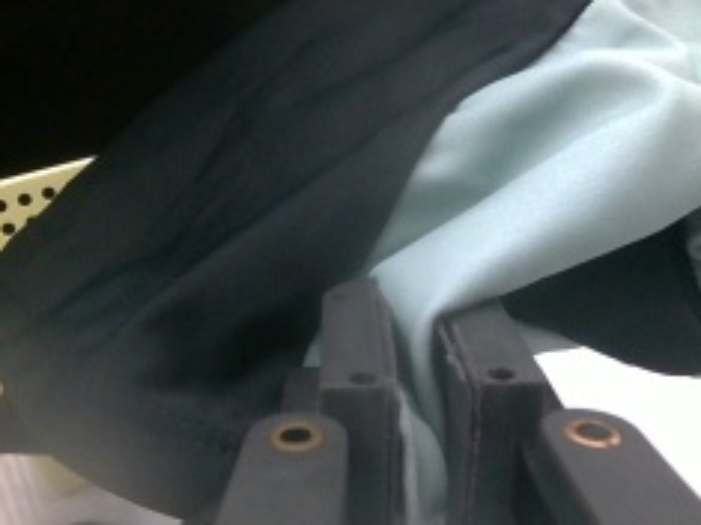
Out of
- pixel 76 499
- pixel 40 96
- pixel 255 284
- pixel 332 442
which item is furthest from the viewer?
pixel 40 96

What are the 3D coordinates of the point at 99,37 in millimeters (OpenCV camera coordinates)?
(-395, -354, 1032)

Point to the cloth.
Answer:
(547, 162)

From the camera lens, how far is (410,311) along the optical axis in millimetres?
100

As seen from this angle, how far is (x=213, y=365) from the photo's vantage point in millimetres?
114

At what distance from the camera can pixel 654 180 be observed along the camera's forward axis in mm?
95

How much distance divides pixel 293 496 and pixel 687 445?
276mm

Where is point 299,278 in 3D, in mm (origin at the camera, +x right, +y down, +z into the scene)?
(-9, 3, 114)

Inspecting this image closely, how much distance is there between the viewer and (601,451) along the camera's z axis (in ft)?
0.22

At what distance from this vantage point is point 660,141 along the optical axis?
9.5cm

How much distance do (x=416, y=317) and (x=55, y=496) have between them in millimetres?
254

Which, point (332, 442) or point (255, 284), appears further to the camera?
point (255, 284)

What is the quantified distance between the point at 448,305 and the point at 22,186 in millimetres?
392

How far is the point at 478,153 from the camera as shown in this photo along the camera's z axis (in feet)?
0.37

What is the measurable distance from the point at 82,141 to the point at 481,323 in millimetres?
1125

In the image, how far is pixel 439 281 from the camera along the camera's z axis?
9.9cm

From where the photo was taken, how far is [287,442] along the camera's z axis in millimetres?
70

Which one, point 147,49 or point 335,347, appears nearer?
point 335,347
